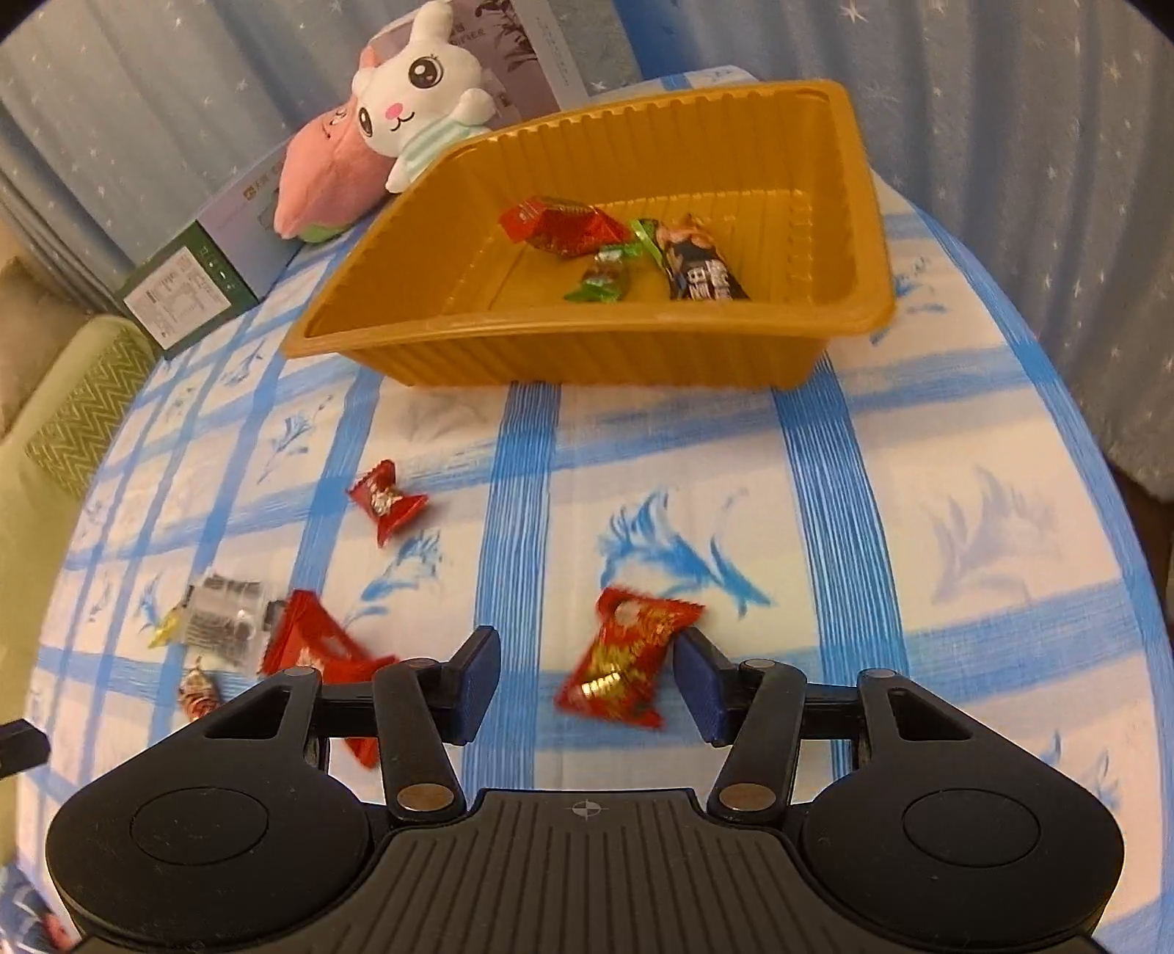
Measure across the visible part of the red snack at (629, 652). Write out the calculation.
True size ≈ 4.1 cm
Edge pixels: (605, 718), (650, 596)
Apparent size = √((650 - 605)² + (718 - 596)²) = 130 px
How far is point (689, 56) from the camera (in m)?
0.487
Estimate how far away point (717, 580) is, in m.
0.180
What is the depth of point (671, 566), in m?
0.189
